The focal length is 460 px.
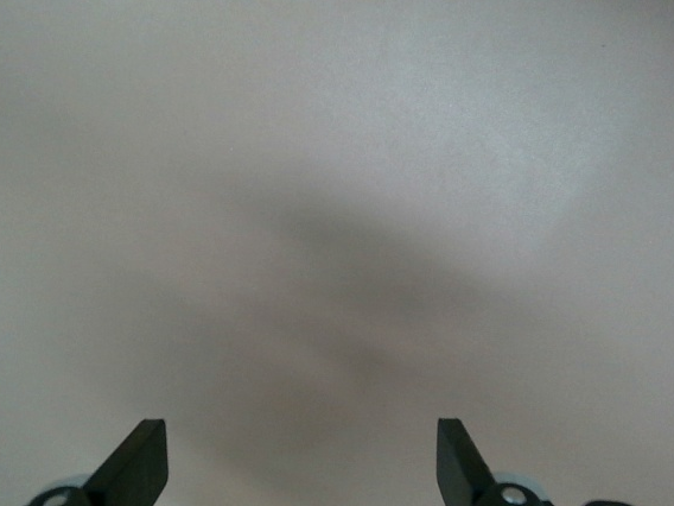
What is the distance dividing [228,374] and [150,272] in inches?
4.03

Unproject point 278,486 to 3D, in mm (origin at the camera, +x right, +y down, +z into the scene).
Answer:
(-48, 191, 374)

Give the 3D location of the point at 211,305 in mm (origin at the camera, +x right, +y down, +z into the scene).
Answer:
(-98, 41, 359)

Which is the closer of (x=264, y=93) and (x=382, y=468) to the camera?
(x=264, y=93)

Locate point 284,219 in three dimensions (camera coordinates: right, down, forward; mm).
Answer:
(-39, -25, 338)

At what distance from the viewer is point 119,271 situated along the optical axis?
0.366 m

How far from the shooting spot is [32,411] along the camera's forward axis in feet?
1.340

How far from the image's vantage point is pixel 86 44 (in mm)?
337

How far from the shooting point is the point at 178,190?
0.344 m

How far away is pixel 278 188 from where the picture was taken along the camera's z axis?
0.334 meters

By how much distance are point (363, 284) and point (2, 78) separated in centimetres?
32.3

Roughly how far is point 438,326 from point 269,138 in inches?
7.14

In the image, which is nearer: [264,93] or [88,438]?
[264,93]

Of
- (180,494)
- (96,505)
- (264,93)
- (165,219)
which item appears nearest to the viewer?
(96,505)

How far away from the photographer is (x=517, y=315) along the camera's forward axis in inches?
12.70

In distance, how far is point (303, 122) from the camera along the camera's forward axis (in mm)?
321

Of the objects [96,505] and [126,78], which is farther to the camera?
[126,78]

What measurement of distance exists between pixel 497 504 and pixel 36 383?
432 millimetres

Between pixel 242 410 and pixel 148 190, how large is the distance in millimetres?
188

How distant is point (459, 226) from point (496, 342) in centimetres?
8.8

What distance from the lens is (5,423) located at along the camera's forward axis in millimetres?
416

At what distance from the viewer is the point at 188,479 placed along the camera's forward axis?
1.269 feet

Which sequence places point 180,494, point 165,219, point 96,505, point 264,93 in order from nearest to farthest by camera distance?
point 96,505 → point 264,93 → point 165,219 → point 180,494
